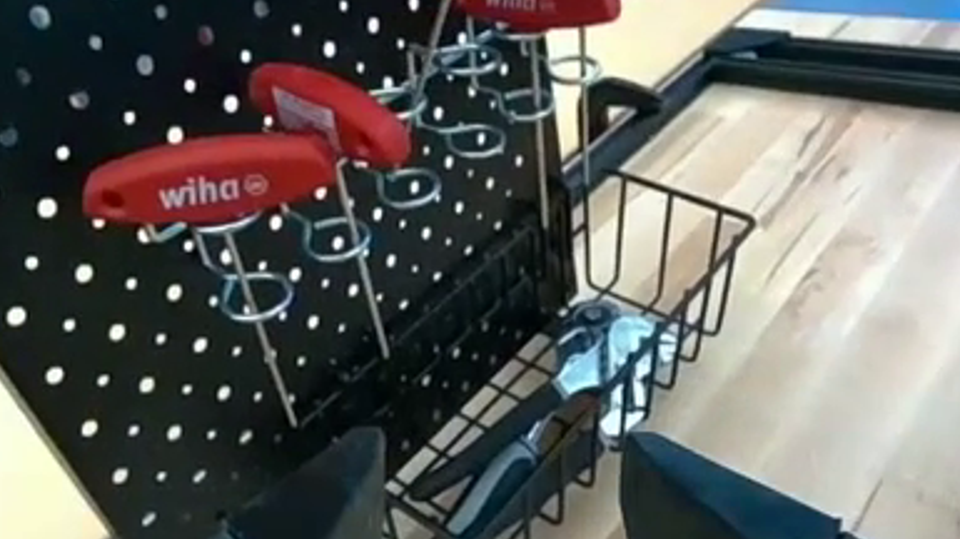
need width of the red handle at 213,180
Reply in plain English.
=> About 25 mm across.
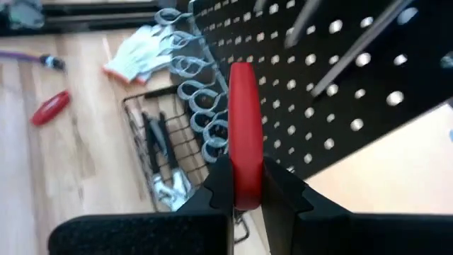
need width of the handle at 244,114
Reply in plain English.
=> About 15 mm across.
